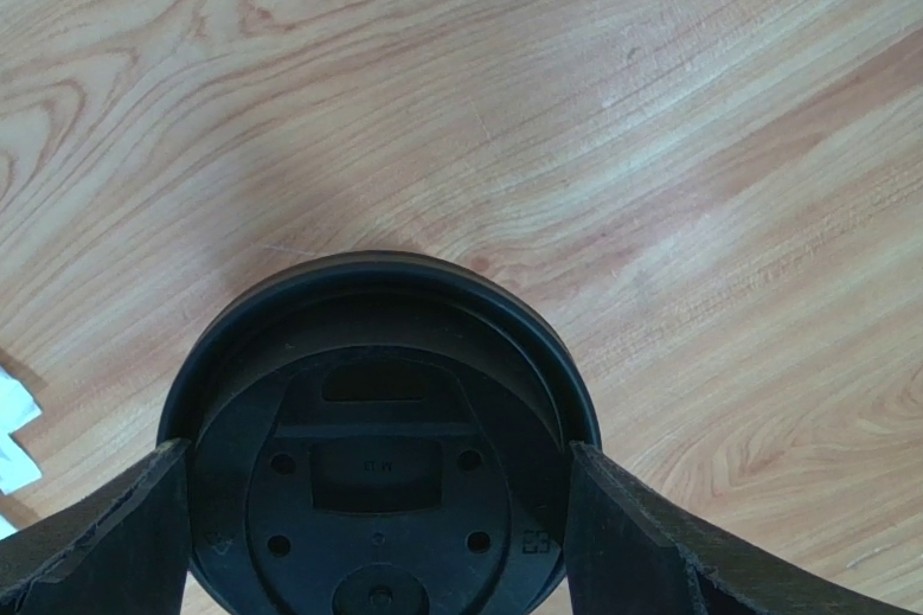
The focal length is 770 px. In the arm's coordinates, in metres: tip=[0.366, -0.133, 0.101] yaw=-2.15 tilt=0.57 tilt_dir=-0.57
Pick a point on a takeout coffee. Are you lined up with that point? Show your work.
Takeout coffee: pixel (377, 453)
Going straight down, the gripper lands at: (380, 467)
Offset right in the picture ≈ -0.001 m
Offset up in the picture ≈ 0.007 m
Picture right, in the arm's axes = (cos(yaw), sin(yaw)) = (cos(-2.15), sin(-2.15)) = (-0.547, -0.837)
Picture up, in the arm's axes = (-sin(yaw), cos(yaw)) = (0.837, -0.547)
Move = offset right × picture right + offset up × picture up = -0.001 × (-0.547, -0.837) + 0.007 × (0.837, -0.547) = (0.006, -0.003) m
Goal = tip + move = (0.366, -0.133) + (0.006, -0.003) = (0.372, -0.136) m
Distance to move = √(0.006² + (-0.003)²) = 0.007 m
Lined up (within 0.02 m)? 0.007 < 0.02, so yes
